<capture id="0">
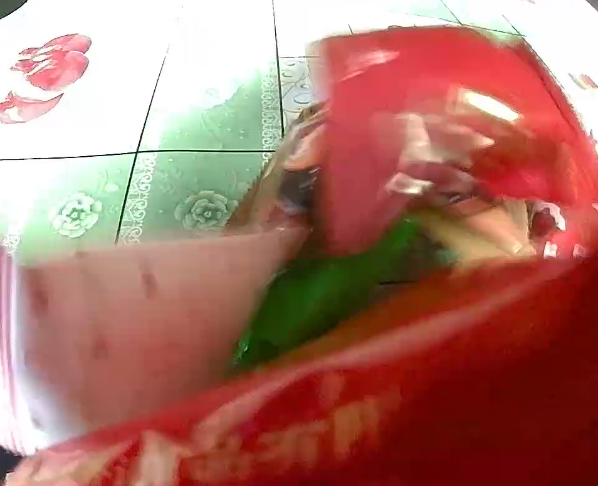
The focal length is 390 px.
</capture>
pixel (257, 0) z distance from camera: 22 centimetres
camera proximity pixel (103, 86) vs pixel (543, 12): pixel (103, 86)
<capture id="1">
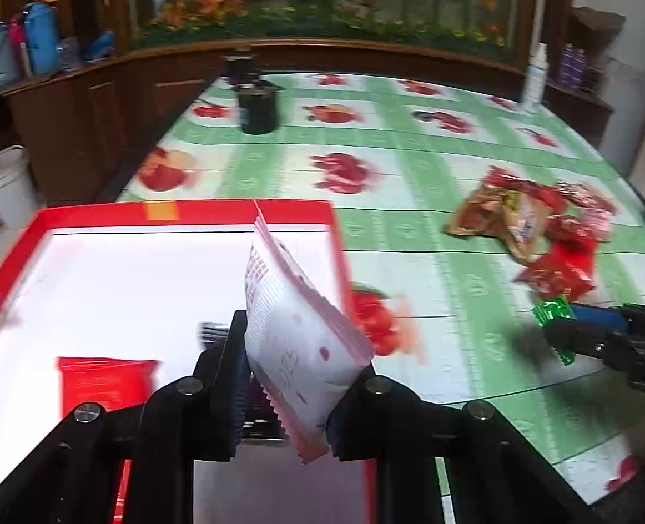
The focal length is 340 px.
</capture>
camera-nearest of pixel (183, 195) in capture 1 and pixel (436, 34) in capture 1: pixel (183, 195) in capture 1
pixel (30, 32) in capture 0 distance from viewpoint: 19 centimetres
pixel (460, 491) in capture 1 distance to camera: 6 centimetres
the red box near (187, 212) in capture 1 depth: 25 centimetres
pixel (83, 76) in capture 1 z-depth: 98 centimetres
